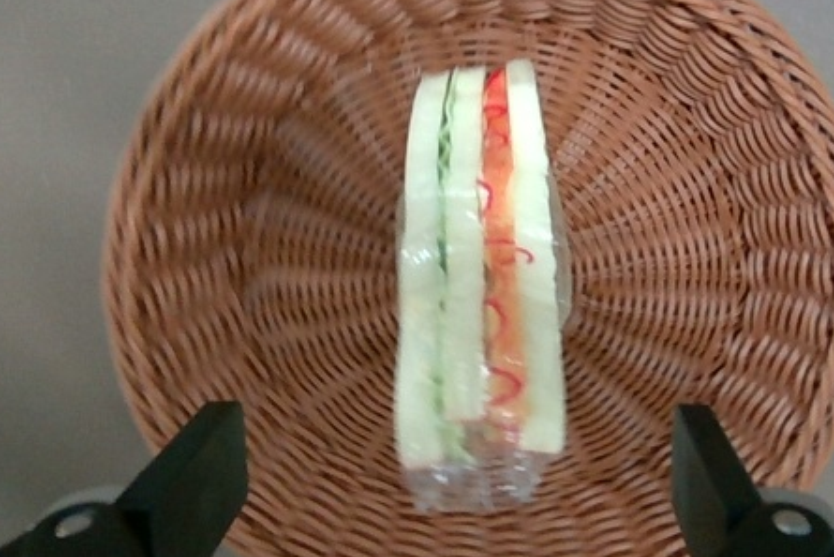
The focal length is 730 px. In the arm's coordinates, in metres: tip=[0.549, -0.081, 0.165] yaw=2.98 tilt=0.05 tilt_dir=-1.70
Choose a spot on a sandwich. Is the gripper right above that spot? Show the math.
Sandwich: at (482, 286)
Going straight down, the gripper lands at: (476, 340)
Offset right in the picture ≈ 0.001 m
Offset up in the picture ≈ 0.013 m
Picture right, in the arm's axes = (cos(yaw), sin(yaw)) = (cos(2.98), sin(2.98)) = (-0.987, 0.161)
Picture up, in the arm's axes = (-sin(yaw), cos(yaw)) = (-0.161, -0.987)
Move = offset right × picture right + offset up × picture up = 0.001 × (-0.987, 0.161) + 0.013 × (-0.161, -0.987) = (-0.003, -0.013) m
Goal = tip + move = (0.549, -0.081) + (-0.003, -0.013) = (0.546, -0.094) m
Length of the move = √((-0.003)² + (-0.013)²) = 0.013 m
Lined up (within 0.02 m)? 0.013 < 0.02, so yes
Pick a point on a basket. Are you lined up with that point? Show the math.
Basket: at (268, 117)
Going straight down, the gripper lands at: (476, 340)
Offset right in the picture ≈ -0.091 m
Offset up in the picture ≈ 0.064 m
Picture right, in the arm's axes = (cos(yaw), sin(yaw)) = (cos(2.98), sin(2.98)) = (-0.987, 0.161)
Picture up, in the arm's axes = (-sin(yaw), cos(yaw)) = (-0.161, -0.987)
Move = offset right × picture right + offset up × picture up = -0.091 × (-0.987, 0.161) + 0.064 × (-0.161, -0.987) = (0.080, -0.078) m
Goal = tip + move = (0.549, -0.081) + (0.080, -0.078) = (0.629, -0.159) m
Length of the move = √(0.080² + (-0.078)²) = 0.112 m
Lined up (within 0.02 m)? 0.112 ≥ 0.02, so no
